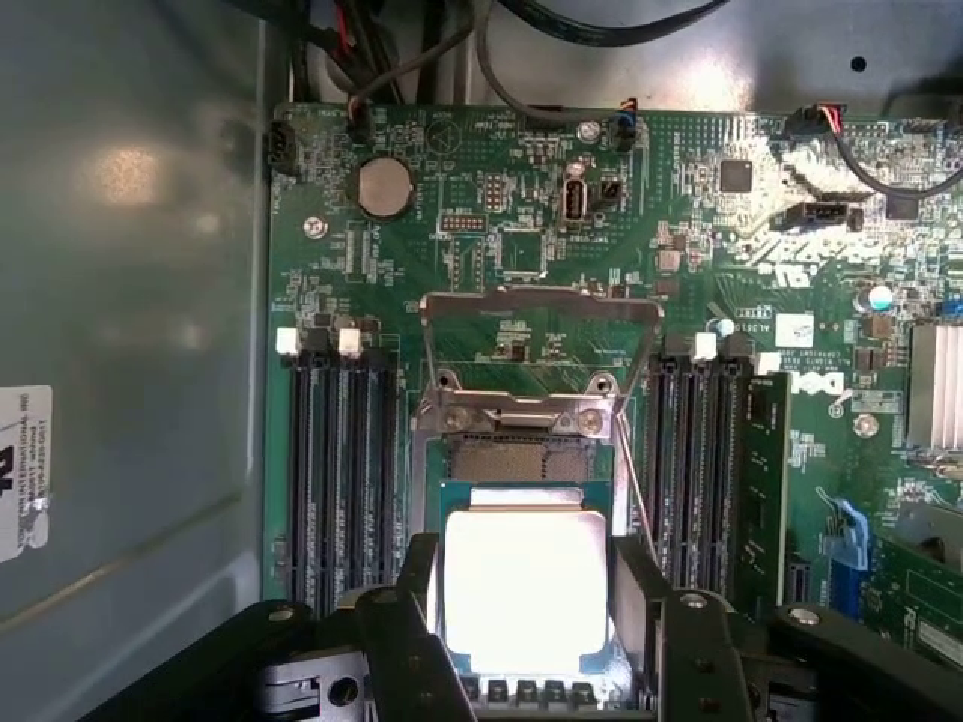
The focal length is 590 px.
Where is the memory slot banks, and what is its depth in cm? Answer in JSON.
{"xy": [340, 452], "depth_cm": 20.9}
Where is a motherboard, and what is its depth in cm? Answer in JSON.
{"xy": [495, 196], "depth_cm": 20.8}
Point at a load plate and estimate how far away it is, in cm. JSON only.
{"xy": [540, 319], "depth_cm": 20.8}
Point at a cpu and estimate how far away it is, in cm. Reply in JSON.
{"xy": [525, 584], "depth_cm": 14.1}
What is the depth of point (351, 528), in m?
0.207
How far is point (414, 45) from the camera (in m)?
0.225
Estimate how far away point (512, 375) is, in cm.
20.9
